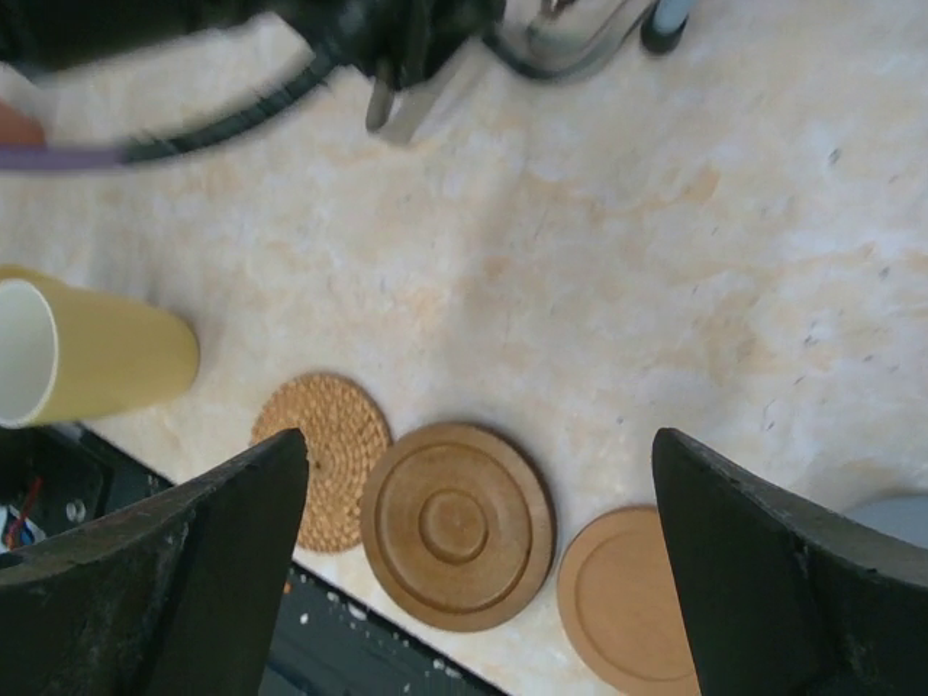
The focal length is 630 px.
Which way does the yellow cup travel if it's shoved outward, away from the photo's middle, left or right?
Left

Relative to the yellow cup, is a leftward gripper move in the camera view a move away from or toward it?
Toward

